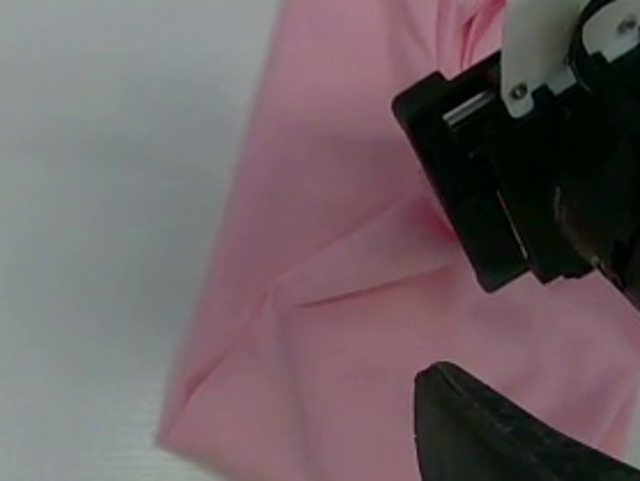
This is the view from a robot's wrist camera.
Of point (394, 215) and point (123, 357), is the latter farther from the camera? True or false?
false

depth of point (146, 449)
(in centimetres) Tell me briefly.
The z-distance from the camera to point (146, 449) is 37.0 centimetres.

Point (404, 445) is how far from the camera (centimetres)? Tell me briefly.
The depth of point (404, 445) is 41.3 centimetres.

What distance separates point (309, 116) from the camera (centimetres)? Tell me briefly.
The distance between the lens and point (309, 116) is 44.8 centimetres.

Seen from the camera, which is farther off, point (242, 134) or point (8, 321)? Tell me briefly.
Of the pair point (242, 134) and point (8, 321), the one farther out is point (242, 134).

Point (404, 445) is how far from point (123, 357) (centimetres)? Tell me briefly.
Point (404, 445) lies at a distance from point (123, 357) of about 13.4 centimetres.

